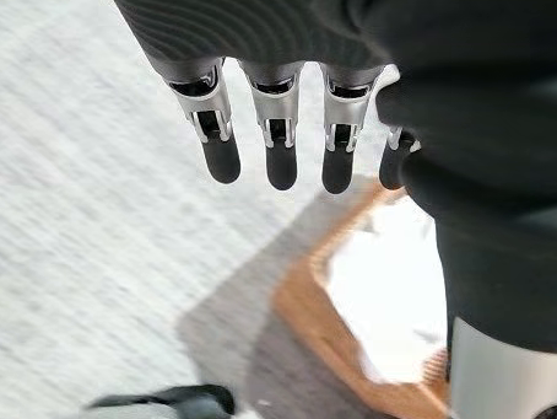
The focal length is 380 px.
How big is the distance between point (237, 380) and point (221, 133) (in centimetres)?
49.3

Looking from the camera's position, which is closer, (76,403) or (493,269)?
(493,269)

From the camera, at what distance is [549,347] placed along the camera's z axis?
59 mm

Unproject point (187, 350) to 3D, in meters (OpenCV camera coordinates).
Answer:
(-0.135, 0.208, 0.553)

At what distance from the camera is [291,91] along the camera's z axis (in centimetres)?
14.9

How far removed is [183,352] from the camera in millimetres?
551

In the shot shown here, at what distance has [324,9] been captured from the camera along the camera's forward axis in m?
0.07

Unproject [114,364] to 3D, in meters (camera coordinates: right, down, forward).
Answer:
(-0.226, 0.215, 0.524)

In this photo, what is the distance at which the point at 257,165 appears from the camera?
2.256ft

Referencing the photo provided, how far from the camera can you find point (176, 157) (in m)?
0.65

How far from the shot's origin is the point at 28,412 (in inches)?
18.99

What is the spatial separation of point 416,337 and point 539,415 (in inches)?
14.21

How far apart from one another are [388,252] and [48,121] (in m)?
0.53

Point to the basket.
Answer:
(307, 317)

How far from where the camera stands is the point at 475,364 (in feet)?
0.23

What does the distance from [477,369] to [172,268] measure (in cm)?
56.0
